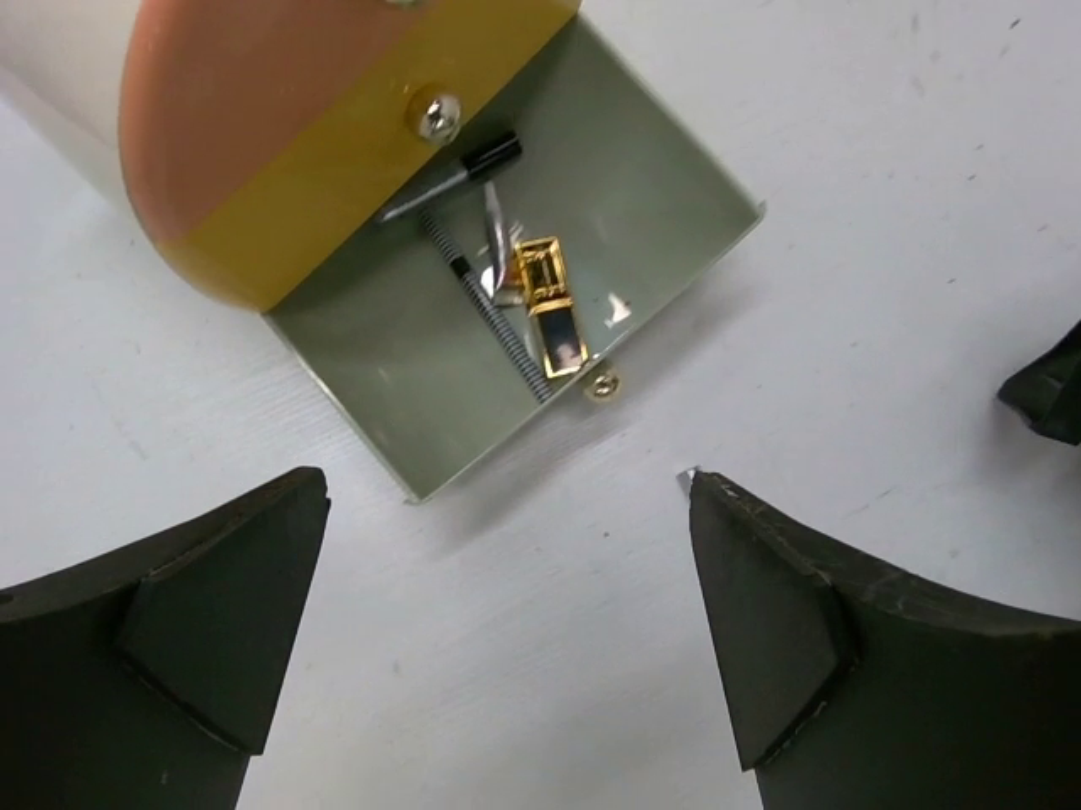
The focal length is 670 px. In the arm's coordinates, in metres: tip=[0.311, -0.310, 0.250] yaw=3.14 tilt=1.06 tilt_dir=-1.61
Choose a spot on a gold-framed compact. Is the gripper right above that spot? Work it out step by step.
Gold-framed compact: pixel (549, 304)
Spot straight below the gripper: (496, 510)
Offset right in the image ≈ 0.028 m
Offset up in the image ≈ 0.108 m
Image right, in the arm's axes = (cos(yaw), sin(yaw)) = (cos(3.14), sin(3.14)) = (-1.000, 0.002)
Image up, in the arm's axes = (-sin(yaw), cos(yaw)) = (-0.002, -1.000)
Move = offset right × image right + offset up × image up = 0.028 × (-1.000, 0.002) + 0.108 × (-0.002, -1.000) = (-0.028, -0.108) m
Target = tip + move = (0.311, -0.310) + (-0.028, -0.108) = (0.283, -0.418) m
Length of the move = √((-0.028)² + (-0.108)²) = 0.112 m
Lined up (within 0.02 m)? 0.112 ≥ 0.02, so no
